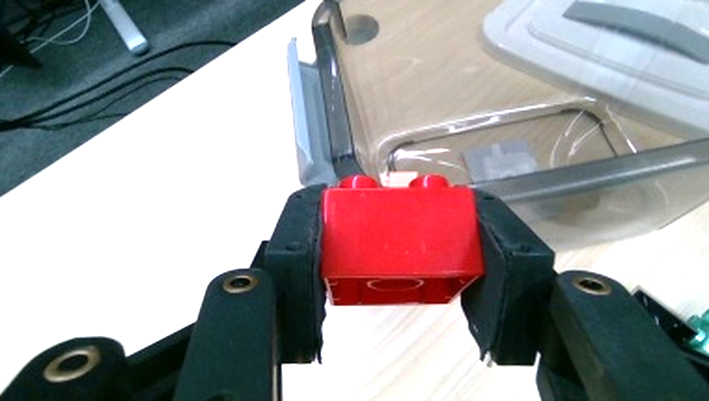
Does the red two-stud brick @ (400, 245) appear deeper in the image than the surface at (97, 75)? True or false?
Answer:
False
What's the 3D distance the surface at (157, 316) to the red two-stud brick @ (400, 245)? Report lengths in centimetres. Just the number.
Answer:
26.3
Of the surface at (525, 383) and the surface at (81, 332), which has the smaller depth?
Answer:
surface at (525, 383)
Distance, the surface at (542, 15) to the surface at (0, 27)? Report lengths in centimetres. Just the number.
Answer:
151.9
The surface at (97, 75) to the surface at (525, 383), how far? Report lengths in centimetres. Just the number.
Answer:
166.5
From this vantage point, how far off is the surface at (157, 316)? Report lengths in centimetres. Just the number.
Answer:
28.8
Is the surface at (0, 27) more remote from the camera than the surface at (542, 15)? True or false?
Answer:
True
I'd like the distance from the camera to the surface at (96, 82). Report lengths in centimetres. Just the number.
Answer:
141.7
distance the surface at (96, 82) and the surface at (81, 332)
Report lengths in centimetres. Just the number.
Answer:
142.7
